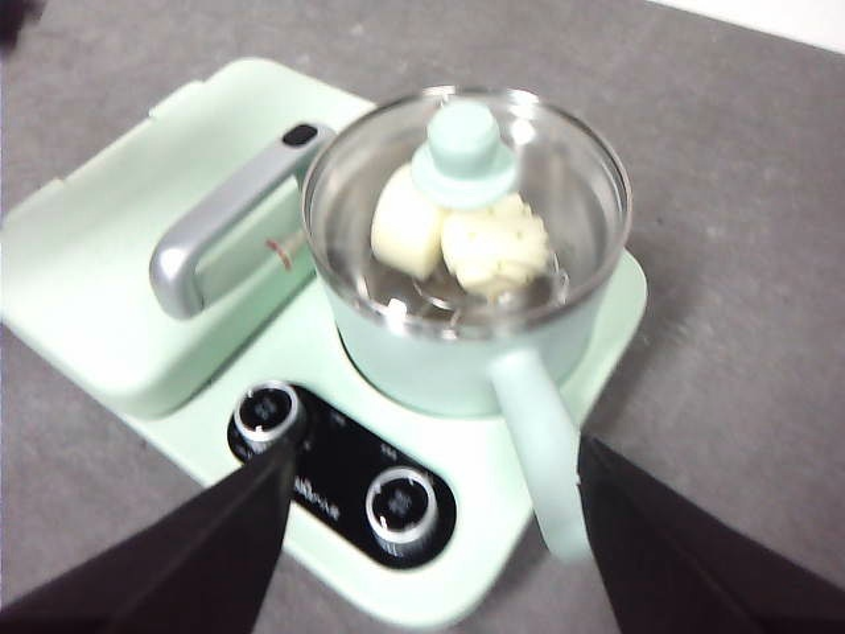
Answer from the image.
right shift needed to reach the smooth cream-white block bun near <405, 221>?
no
The chrome handle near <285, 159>: offset from the fingertips, in the hand frame? Reply in plain English.
In gripper coordinates, the offset from the fingertips to the chrome handle is 8.3 cm left, 3.2 cm up and 24.1 cm forward.
What is the forward (approach-axis) distance from the jaw tips to the smooth cream-white block bun near <405, 221>? Reply in plain English.
The remaining forward travel before the fingers are even with the smooth cream-white block bun near <405, 221> is 20.3 cm.
